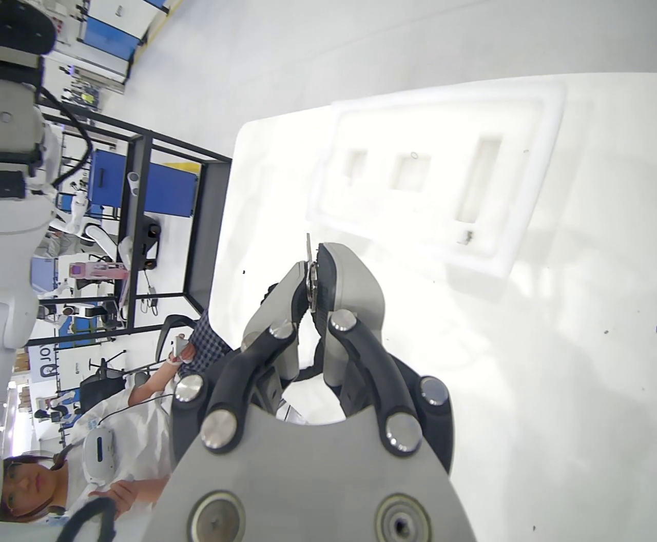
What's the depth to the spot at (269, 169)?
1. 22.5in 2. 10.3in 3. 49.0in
1. 22.5in
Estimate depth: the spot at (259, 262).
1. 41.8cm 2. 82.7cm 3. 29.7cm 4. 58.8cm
4. 58.8cm
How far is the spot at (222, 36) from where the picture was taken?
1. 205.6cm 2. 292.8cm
1. 205.6cm
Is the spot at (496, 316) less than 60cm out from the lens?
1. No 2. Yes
2. Yes
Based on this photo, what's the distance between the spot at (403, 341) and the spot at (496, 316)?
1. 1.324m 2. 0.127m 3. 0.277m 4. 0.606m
2. 0.127m
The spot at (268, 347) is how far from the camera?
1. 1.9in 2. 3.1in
2. 3.1in
